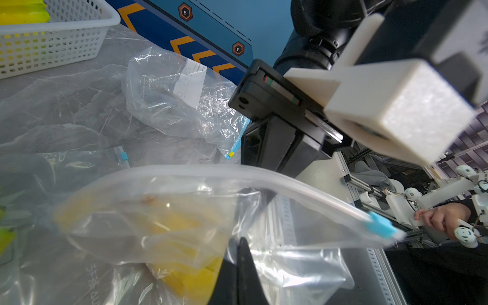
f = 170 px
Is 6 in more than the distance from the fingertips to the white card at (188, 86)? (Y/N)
N.
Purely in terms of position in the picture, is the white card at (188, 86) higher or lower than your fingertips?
Higher.
